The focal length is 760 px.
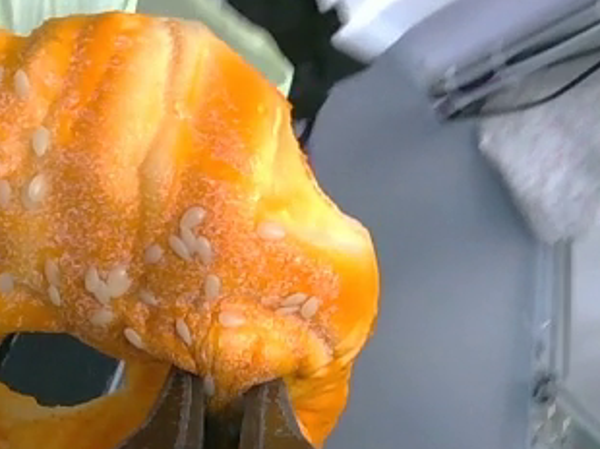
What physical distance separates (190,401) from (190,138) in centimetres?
4.1

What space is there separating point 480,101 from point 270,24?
416mm

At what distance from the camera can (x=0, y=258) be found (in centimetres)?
11.9

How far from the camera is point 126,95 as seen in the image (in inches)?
4.69

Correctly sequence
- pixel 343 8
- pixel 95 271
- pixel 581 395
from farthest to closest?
pixel 581 395
pixel 343 8
pixel 95 271

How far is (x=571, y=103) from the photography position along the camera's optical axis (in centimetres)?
78.9

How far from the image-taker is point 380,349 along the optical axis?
611 millimetres

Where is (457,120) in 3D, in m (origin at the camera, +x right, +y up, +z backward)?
(0.170, 0.110, -0.840)

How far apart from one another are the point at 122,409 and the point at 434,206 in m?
0.635

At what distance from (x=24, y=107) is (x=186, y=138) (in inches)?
1.02

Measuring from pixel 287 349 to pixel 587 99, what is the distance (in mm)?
734

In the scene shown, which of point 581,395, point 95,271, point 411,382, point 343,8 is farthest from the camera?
point 581,395

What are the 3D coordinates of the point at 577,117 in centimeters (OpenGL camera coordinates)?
(28.0, 10.7, -78.8)

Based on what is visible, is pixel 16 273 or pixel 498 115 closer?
pixel 16 273

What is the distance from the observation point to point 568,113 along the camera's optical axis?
2.597 feet

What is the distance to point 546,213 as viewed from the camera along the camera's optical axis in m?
0.832

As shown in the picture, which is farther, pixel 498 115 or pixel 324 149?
pixel 498 115

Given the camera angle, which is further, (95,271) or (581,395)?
(581,395)

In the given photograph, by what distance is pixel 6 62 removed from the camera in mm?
122

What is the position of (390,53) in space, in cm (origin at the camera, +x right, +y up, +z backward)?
(8.9, 16.9, -77.8)

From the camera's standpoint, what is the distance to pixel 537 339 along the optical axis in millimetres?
817

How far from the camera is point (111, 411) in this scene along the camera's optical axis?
13.4 centimetres

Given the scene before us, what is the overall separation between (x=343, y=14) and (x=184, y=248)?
1.054ft
